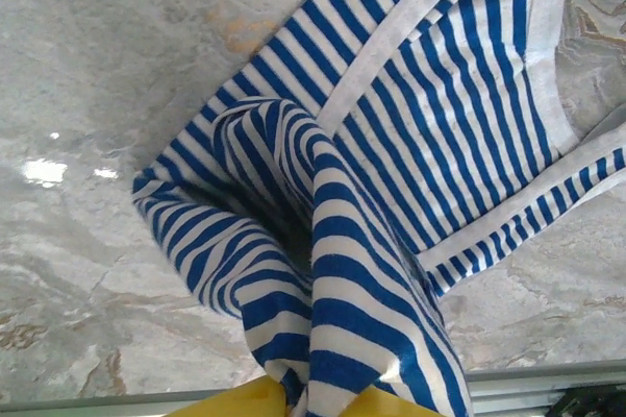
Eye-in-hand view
How far do I need to slide sideways to line up with the metal rail at (508, 393) (m)? Leave out the unit. Count left as positive.

-0.210

How far forward must the end effector still travel before its fingertips come level with the striped cloth at (393, 137) (m)? Leave out the unit.

0.134

How far left/right must the TCP travel to sit in line with the striped cloth at (393, 137) (m)? Leave out the unit. Positive means left.

-0.044

How far forward of the tool tip is the metal rail at (508, 393), along the tool axis (m)? Leave out the unit.

0.238

